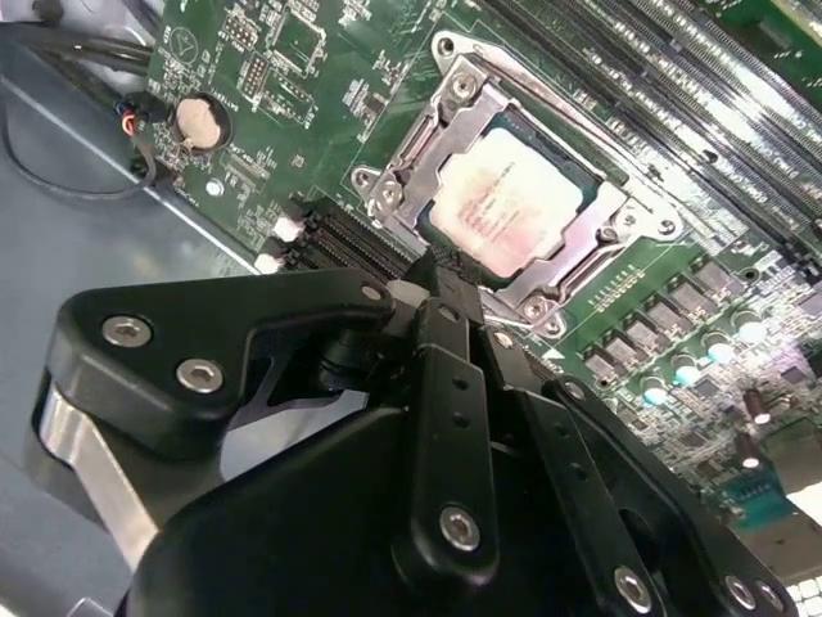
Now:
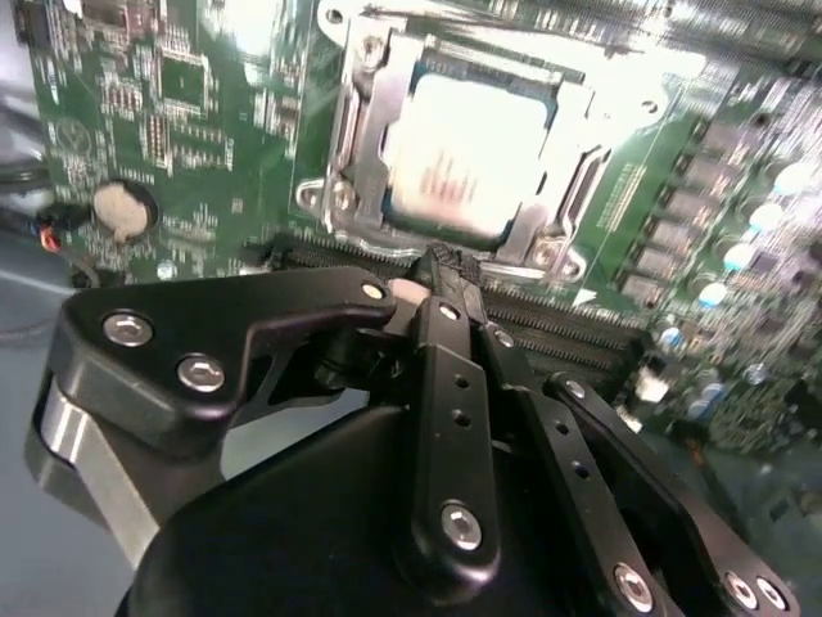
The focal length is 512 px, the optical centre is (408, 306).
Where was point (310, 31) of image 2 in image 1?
[421, 48]
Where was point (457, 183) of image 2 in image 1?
[490, 222]
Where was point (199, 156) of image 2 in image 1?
[285, 106]
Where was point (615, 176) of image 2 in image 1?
[618, 271]
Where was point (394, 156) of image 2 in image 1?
[447, 179]
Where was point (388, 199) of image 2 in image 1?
[427, 211]
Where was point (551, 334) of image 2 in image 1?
hidden
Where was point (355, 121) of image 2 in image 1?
[427, 137]
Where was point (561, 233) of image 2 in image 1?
[556, 297]
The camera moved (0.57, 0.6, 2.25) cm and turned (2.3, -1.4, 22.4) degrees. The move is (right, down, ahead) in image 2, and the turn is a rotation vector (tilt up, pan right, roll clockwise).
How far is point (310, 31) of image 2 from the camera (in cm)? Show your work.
Same point in image 1: (421, 48)
Lens distortion: small
Corrected for the turn = (421, 48) rotated by (-2.3, 1.4, -22.4) degrees = (339, 85)
Disparity in y = 85 - 31 = 54 px
Pixels from centre = 85 - 306 = -221 px
Depth = (focal length * move down - pixels from centre * move ahead) / disparity = (512 * 0.6 - (-221) * 2.25) / 54 = (307.2 - (-497.25)) / 54 = 804.45 / 54 = 14.9 cm
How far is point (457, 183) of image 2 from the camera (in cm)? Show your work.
Same point in image 1: (490, 222)
Lens distortion: small
Corrected for the turn = (490, 222) rotated by (-2.3, 1.4, -22.4) degrees = (468, 215)
Disparity in y = 215 - 183 = 32 px
Pixels from centre = 215 - 306 = -91 px
Depth = (focal length * move down - pixels from centre * move ahead) / disparity = (512 * 0.6 - (-91) * 2.25) / 32 = (307.2 - (-204.75)) / 32 = 511.95 / 32 = 16.0 cm
